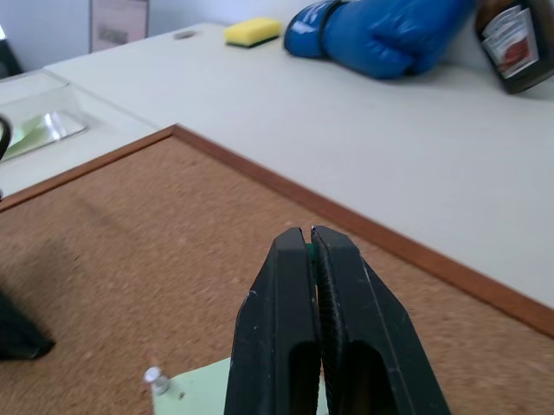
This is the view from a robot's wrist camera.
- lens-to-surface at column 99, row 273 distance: 22 centimeters.
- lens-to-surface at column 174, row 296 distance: 20 centimeters.
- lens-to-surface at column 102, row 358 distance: 17 centimeters.
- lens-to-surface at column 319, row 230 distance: 9 centimeters.
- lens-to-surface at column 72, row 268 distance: 22 centimeters.
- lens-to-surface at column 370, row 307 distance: 6 centimeters.
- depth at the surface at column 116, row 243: 24 centimeters.
